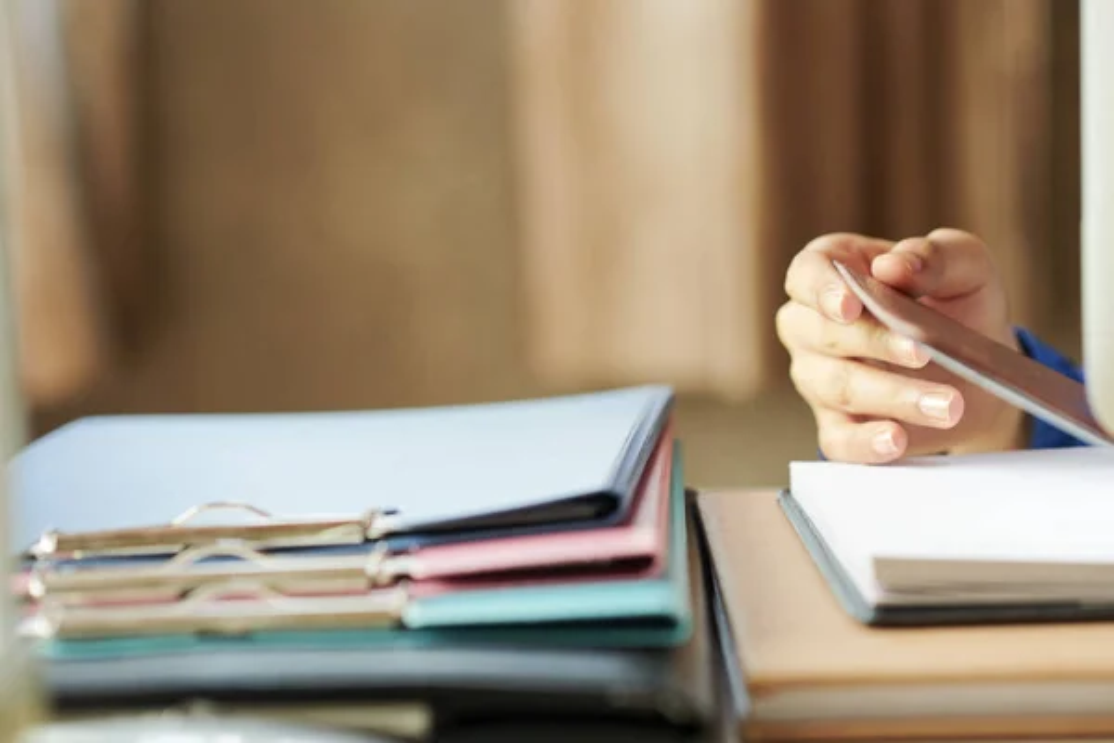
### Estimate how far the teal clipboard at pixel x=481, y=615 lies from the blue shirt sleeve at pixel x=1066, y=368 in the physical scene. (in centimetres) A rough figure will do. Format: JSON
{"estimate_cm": 55}

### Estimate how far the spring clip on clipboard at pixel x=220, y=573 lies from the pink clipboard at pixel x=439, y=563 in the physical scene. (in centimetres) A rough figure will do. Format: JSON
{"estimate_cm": 7}

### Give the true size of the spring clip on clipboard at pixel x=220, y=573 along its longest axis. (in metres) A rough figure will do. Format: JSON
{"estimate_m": 0.13}

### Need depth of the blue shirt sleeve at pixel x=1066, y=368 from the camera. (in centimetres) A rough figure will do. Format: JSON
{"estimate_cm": 106}

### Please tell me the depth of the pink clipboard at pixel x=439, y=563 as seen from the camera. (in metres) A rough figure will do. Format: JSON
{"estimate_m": 0.64}

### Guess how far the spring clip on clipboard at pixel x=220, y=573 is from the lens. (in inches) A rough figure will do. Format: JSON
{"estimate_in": 25}

